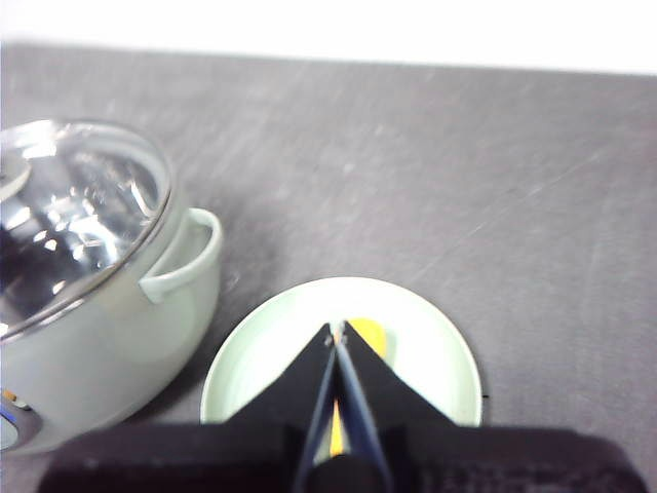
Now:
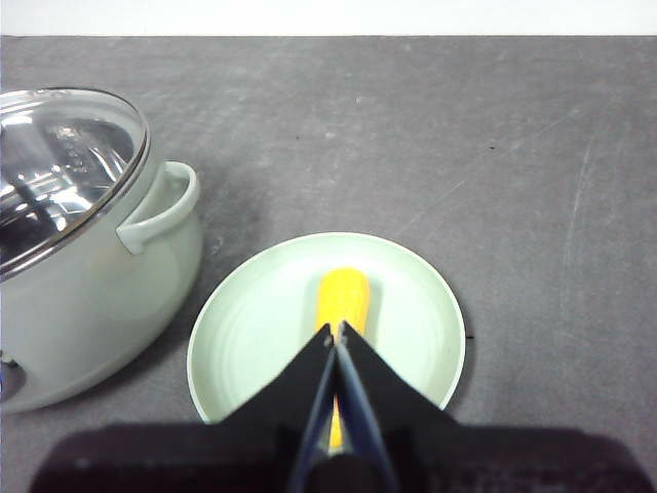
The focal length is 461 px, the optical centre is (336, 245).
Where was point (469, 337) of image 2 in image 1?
[484, 396]
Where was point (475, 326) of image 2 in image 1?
[491, 384]
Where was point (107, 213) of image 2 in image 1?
[132, 264]
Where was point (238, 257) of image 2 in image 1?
[254, 295]
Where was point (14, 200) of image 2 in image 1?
[32, 228]
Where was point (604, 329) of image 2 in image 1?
[620, 394]
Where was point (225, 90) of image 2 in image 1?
[245, 114]
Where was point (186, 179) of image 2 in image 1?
[209, 227]
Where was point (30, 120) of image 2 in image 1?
[54, 152]
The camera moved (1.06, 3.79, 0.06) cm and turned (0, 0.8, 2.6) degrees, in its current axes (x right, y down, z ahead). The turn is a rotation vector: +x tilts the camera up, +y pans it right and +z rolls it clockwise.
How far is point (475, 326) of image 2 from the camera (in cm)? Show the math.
Match in image 1: (491, 384)
Lens distortion: small
Without the rotation = (491, 384) rotated by (0, -0.8, -2.6) degrees = (490, 376)
Disparity in y = 376 - 326 = 50 px
Pixels from centre = 376 - 245 = 131 px
Depth = (focal length * move down - pixels from centre * move ahead) / disparity = (461 * 3.79 - 131 * 0.06) / 50 = (1747.19 - 7.86) / 50 = 1739.33 / 50 = 34.8 cm
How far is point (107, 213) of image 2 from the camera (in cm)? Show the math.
Match in image 1: (132, 264)
Lens distortion: small
Without the rotation = (132, 264) rotated by (0, -0.8, -2.6) degrees = (125, 274)
Disparity in y = 274 - 213 = 61 px
Pixels from centre = 274 - 245 = 29 px
Depth = (focal length * move down - pixels from centre * move ahead) / disparity = (461 * 3.79 - 29 * 0.06) / 61 = (1747.19 - 1.74) / 61 = 1745.45 / 61 = 28.6 cm
